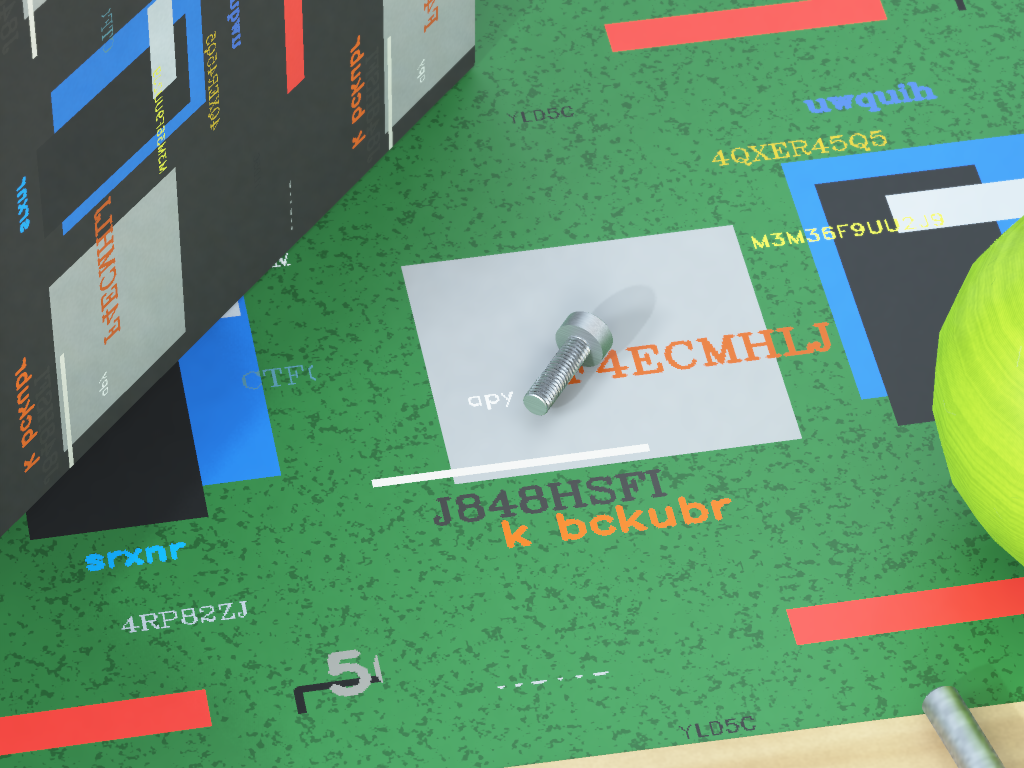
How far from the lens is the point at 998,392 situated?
2.349ft

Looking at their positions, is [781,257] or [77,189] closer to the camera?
[77,189]

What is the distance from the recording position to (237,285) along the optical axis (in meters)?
0.796

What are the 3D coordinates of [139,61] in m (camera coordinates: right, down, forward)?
(-0.062, -0.053, 0.731)

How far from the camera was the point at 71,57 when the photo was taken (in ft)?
2.335

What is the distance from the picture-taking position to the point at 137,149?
2.438ft

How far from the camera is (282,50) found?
774mm

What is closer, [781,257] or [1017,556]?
[1017,556]

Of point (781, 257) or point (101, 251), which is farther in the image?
point (781, 257)

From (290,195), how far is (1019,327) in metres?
0.150

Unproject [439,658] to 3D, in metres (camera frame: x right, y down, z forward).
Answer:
(-0.012, 0.046, 0.740)

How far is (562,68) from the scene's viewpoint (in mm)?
845

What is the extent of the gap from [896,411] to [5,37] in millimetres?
182

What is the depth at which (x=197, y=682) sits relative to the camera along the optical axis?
73.6 cm

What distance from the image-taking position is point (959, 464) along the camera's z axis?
730mm

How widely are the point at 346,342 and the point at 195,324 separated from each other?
2.7cm

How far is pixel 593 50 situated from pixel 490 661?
156 mm

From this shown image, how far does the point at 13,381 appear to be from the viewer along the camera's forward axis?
0.739m

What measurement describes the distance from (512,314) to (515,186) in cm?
3.4

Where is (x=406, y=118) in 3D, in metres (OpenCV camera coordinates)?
(-0.020, -0.050, 0.828)
